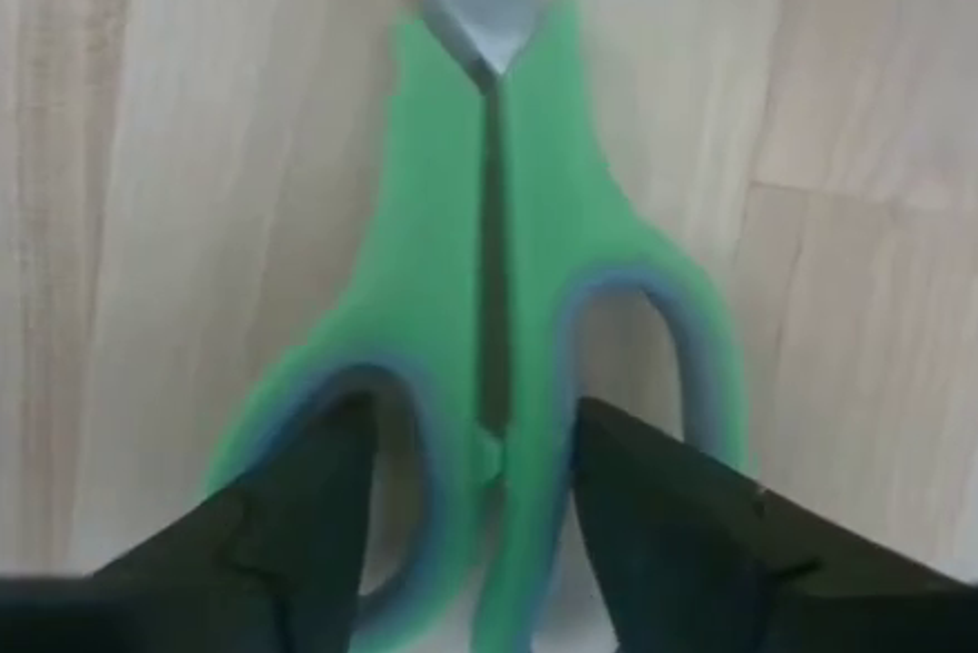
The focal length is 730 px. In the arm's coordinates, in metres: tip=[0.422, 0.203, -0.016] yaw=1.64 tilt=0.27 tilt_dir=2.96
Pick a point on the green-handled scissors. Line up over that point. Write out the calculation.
Green-handled scissors: at (397, 330)
Spot straight below the gripper: (482, 443)
Error right in the picture: about -0.013 m
Error up in the picture: about 0.018 m
Picture right, in the arm's axes = (cos(yaw), sin(yaw)) = (cos(1.64), sin(1.64)) = (-0.069, 0.998)
Picture up, in the arm's axes = (-sin(yaw), cos(yaw)) = (-0.998, -0.069)
Move = error right * picture right + error up * picture up = -0.013 * (-0.069, 0.998) + 0.018 * (-0.998, -0.069) = (-0.017, -0.014) m
Goal = tip + move = (0.422, 0.203) + (-0.017, -0.014) = (0.405, 0.189) m
Length of the move = sqrt((-0.017)^2 + (-0.014)^2) = 0.022 m
Lined up already (within 0.02 m)? 0.022 >= 0.02, so no
